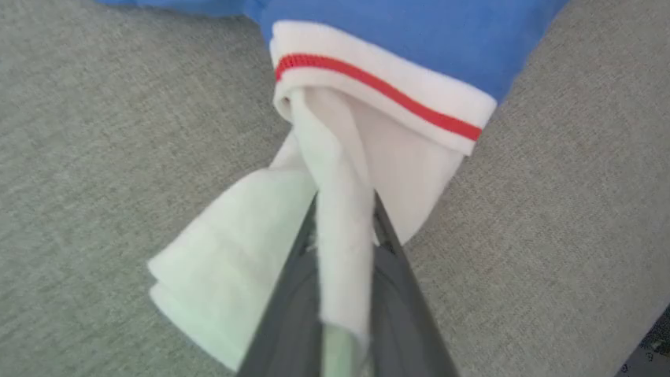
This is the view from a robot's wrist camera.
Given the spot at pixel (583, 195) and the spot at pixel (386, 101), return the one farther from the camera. the spot at pixel (583, 195)
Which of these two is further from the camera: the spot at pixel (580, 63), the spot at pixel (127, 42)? the spot at pixel (580, 63)
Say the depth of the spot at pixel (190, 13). 13.2 cm
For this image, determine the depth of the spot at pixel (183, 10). 13.2 cm
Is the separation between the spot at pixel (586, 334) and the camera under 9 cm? no
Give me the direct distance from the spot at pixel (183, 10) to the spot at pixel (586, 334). 19.0 cm
